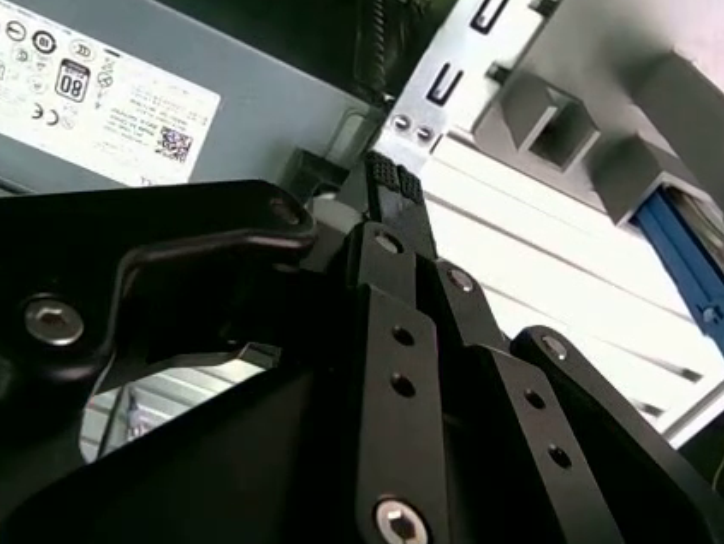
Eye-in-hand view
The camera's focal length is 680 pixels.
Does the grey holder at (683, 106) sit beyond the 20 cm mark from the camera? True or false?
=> True.
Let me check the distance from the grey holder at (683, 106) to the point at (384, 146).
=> I'd say 19.3 cm.
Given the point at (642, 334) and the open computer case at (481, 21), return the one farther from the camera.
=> The farther one is the point at (642, 334).
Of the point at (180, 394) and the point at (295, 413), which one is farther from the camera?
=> the point at (180, 394)
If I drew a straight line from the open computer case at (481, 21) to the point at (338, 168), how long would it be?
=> It's about 6.3 cm.
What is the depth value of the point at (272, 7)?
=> About 22.4 cm from the camera.
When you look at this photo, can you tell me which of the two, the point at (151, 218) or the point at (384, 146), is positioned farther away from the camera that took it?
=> the point at (384, 146)
